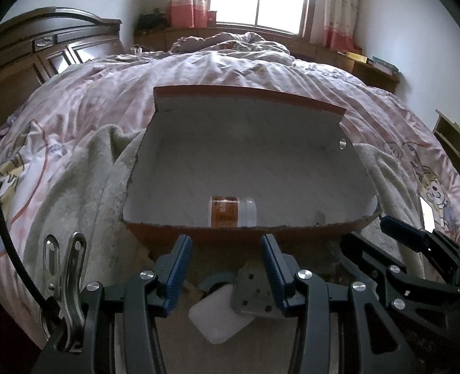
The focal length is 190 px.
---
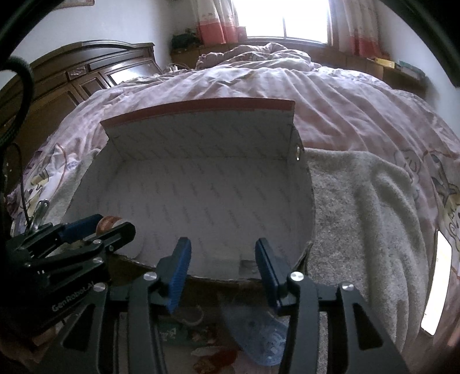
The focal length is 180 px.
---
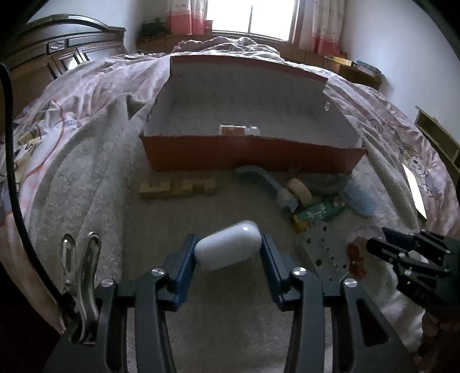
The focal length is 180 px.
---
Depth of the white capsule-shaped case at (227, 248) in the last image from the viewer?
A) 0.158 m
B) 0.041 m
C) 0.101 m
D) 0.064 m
C)
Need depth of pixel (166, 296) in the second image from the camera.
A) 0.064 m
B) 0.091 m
A)
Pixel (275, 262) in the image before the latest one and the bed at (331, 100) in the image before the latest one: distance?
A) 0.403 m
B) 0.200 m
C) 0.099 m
A)
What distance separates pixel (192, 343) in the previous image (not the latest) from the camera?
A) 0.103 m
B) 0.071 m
A)
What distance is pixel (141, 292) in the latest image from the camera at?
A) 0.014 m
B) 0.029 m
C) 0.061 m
C)
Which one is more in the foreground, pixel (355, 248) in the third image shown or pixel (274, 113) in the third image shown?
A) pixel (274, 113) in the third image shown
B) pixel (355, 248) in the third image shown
B)
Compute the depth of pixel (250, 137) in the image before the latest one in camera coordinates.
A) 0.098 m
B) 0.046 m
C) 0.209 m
C)
